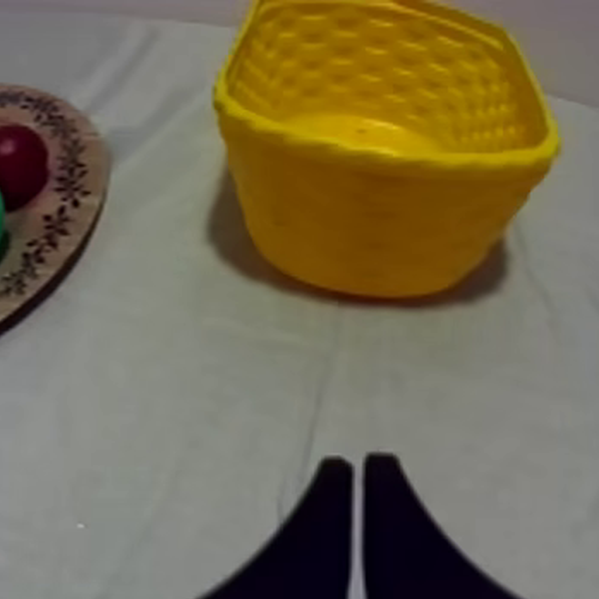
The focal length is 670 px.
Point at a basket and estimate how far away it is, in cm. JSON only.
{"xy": [392, 131], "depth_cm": 49.2}
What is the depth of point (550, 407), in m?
0.341
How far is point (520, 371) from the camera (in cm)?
35.5
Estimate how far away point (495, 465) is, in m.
0.310
